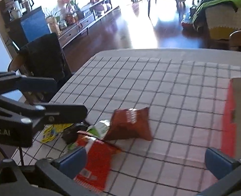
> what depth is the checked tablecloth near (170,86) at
18.9 in
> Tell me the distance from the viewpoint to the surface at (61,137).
17.1 in
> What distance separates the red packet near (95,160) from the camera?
12.9 in
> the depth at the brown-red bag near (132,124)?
13.8 in
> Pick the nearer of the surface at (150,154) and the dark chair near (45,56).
the surface at (150,154)
